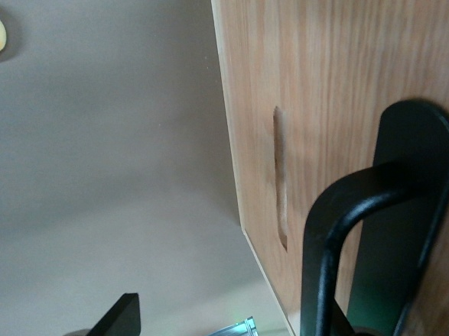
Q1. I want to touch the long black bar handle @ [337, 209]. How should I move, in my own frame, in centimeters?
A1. 3.9 centimetres right; 5.7 centimetres up; 6.6 centimetres back.

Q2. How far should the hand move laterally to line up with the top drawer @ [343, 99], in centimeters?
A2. 5.1 centimetres right.

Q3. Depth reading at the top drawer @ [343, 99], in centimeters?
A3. 12.1 centimetres.

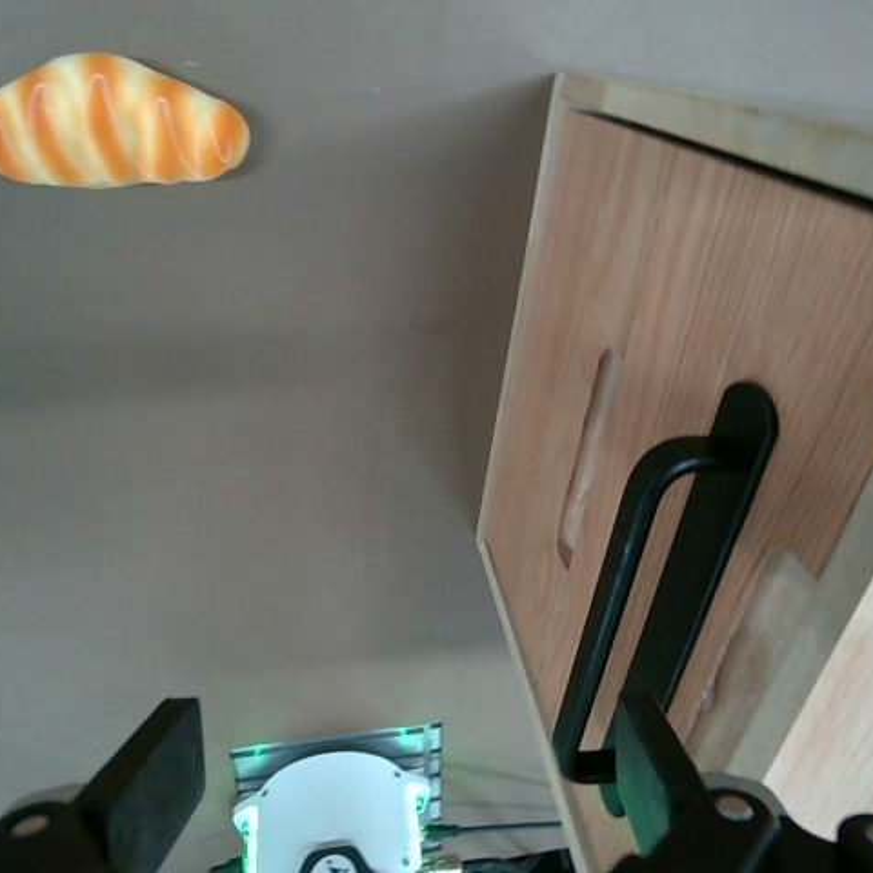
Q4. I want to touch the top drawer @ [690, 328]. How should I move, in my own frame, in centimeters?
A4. 9.9 centimetres right; 7.9 centimetres up; 11.4 centimetres forward.

